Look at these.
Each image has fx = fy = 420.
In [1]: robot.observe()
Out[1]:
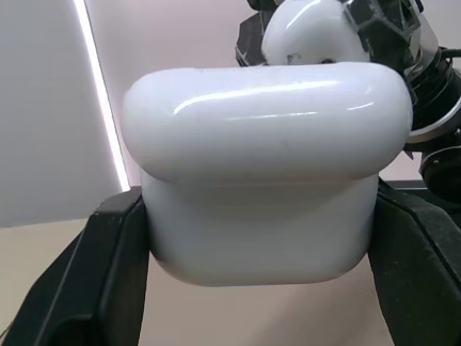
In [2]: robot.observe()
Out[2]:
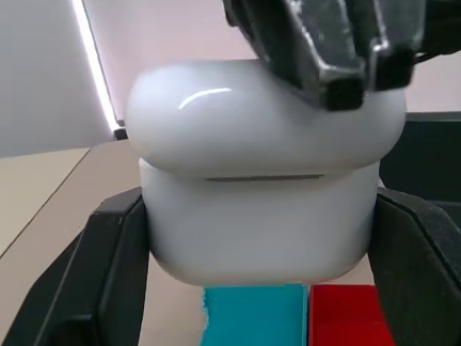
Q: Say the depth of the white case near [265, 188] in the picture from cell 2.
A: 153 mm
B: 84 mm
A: B
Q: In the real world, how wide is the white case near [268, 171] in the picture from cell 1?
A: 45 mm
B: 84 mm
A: A
